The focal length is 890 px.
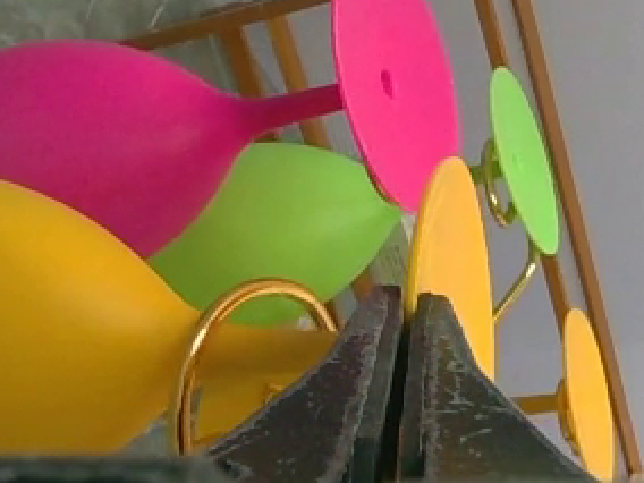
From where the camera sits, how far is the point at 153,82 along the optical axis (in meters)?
0.265

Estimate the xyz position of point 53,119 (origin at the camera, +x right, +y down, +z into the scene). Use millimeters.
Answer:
(-74, -35, 260)

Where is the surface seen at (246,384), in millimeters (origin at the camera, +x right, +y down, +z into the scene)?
(-14, 28, 177)

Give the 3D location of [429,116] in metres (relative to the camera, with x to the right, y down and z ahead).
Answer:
(0.031, -0.036, 0.253)

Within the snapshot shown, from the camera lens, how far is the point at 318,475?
0.079m

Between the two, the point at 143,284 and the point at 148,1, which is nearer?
the point at 143,284

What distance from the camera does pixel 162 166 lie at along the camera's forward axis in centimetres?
26.1

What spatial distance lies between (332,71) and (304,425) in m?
0.562

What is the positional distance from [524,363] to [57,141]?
0.967 metres

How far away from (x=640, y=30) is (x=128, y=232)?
1.942 ft

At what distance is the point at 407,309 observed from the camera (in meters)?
0.136

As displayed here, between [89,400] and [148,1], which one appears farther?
[148,1]

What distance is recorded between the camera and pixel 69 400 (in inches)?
6.38

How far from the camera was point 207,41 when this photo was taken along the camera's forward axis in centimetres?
75.9

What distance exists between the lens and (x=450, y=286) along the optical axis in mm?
161

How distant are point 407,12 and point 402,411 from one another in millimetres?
172

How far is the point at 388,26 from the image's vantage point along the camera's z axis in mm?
238

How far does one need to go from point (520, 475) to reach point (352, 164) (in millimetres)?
290

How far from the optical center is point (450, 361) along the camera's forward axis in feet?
0.360

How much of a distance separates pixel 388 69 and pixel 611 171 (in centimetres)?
68.7
